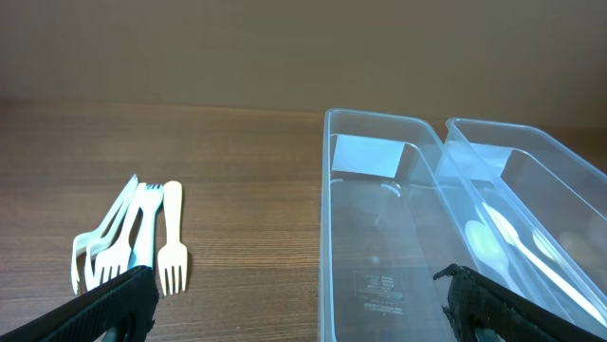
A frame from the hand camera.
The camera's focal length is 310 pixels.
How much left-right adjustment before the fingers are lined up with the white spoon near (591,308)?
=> 27.3 cm right
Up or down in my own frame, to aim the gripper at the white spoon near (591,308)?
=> down
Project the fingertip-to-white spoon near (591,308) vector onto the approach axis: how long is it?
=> 13.3 cm
